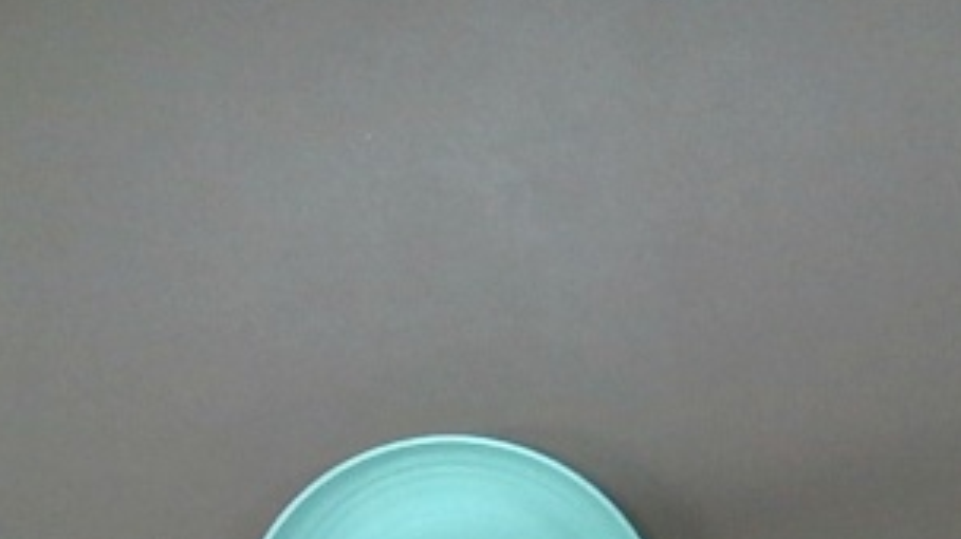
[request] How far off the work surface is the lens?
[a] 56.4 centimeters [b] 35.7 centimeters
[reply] a
